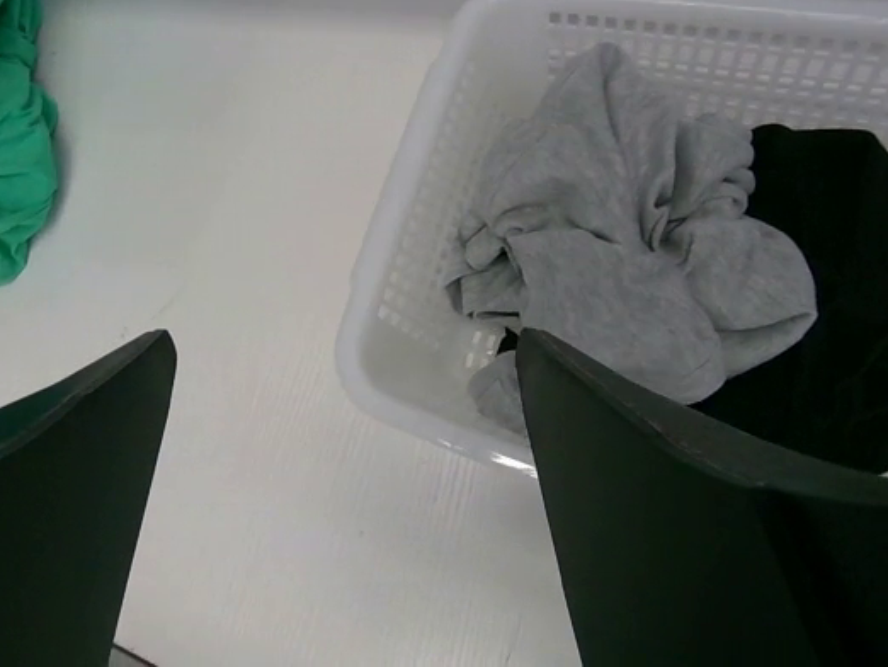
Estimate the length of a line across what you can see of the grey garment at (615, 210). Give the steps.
Actual span ≈ 17.0 cm
Opposite edges: (485, 157), (814, 293)
Span in the image = √((814 - 485)² + (293 - 157)²) = 356 px
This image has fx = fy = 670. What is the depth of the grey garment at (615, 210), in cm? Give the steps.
Depth = focal length × actual span / span in the image = 670 × 17.0 / 356 = 32.0 cm
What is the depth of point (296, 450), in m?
0.452
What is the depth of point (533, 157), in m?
0.353
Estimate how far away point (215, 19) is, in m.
0.602
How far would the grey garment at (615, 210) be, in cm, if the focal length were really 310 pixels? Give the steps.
Depth = focal length × actual span / span in the image = 310 × 17.0 / 356 = 14.8 cm
